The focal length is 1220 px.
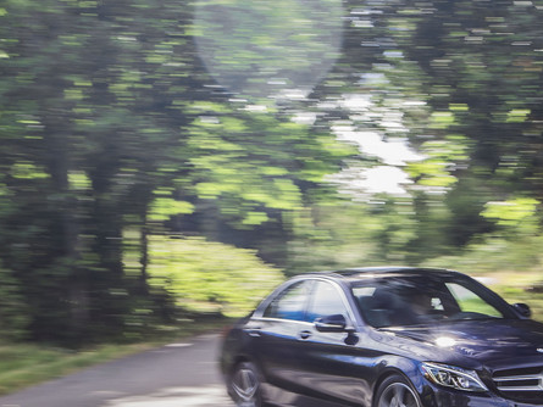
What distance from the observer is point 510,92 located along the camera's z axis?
17840mm

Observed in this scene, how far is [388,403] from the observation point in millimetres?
9837

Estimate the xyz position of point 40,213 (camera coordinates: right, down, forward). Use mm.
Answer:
(-4281, 189, 22501)

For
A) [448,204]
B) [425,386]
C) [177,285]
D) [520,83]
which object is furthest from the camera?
[177,285]

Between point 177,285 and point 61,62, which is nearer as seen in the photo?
point 61,62

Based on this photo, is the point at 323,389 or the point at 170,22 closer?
the point at 323,389

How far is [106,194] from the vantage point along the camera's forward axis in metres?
23.4

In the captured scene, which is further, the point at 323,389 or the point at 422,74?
the point at 422,74

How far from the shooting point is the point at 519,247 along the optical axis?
68.9ft

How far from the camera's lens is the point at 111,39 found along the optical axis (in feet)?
72.4

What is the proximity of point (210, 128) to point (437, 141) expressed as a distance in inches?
209

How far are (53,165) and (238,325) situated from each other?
36.2ft

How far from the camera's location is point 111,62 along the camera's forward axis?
22.2m

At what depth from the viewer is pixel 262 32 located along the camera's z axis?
914 inches

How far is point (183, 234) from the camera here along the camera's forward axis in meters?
28.0

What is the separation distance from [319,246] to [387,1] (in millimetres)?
11633

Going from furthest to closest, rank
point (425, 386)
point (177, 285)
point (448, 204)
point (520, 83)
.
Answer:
point (177, 285) > point (448, 204) > point (520, 83) > point (425, 386)

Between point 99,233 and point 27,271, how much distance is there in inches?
70.6

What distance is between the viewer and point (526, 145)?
17921 millimetres

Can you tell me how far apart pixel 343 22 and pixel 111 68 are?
4297 millimetres

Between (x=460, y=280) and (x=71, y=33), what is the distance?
40.0 ft

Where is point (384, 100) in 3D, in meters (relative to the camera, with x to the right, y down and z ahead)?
(1.95, -1.77, 21.24)

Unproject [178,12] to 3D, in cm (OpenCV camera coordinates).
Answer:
(-172, -352, 2276)
